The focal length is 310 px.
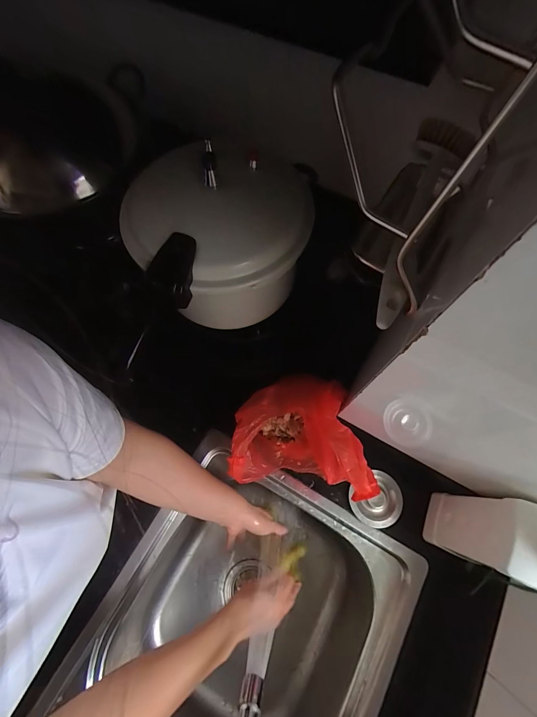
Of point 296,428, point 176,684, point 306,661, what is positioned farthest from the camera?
point 306,661

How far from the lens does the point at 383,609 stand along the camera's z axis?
0.482 m

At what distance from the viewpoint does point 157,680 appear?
35.4 centimetres

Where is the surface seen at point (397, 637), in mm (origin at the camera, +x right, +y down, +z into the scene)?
(194, 420, 466)

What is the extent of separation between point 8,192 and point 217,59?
46.2cm

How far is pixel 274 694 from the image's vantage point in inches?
22.26

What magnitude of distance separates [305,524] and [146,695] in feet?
1.282

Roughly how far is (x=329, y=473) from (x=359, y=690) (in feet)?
1.147

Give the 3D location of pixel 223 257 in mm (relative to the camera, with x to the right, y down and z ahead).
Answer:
(-57, -127, 393)

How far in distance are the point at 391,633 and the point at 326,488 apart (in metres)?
0.222

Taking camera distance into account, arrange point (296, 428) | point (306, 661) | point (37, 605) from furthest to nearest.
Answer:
1. point (306, 661)
2. point (296, 428)
3. point (37, 605)

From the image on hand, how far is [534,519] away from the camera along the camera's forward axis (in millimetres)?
315

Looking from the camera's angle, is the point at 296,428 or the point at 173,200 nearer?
the point at 173,200

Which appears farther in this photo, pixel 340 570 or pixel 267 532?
pixel 340 570

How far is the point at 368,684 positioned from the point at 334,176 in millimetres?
1059

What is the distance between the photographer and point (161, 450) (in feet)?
1.397

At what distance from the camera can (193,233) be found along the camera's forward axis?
38.8 cm

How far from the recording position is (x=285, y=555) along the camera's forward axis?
1.684 ft

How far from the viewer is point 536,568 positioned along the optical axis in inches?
11.93

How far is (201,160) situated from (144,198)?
9.4 centimetres

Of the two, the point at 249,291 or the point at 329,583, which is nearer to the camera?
the point at 249,291

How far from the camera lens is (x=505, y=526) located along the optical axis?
0.334 m

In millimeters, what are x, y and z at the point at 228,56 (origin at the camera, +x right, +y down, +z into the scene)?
(-72, -543, 559)
